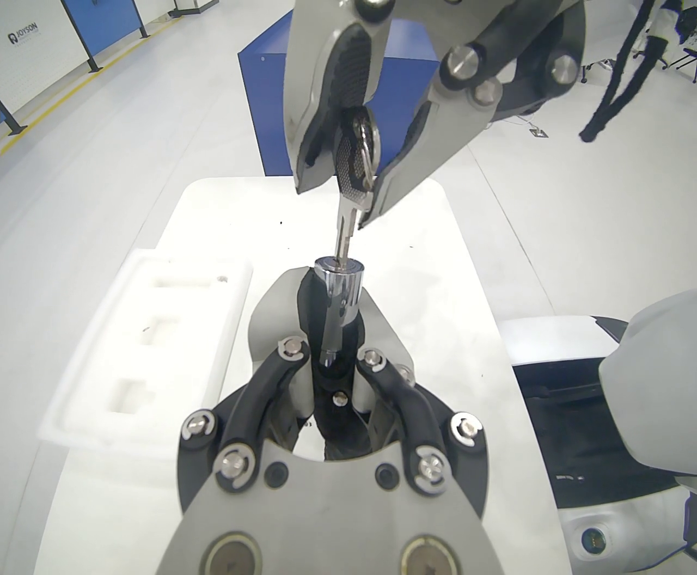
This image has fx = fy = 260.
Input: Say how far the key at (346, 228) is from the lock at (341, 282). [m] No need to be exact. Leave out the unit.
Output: 0.02
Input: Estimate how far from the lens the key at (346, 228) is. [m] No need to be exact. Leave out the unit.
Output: 0.10
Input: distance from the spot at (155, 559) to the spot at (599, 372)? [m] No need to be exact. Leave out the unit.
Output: 0.60
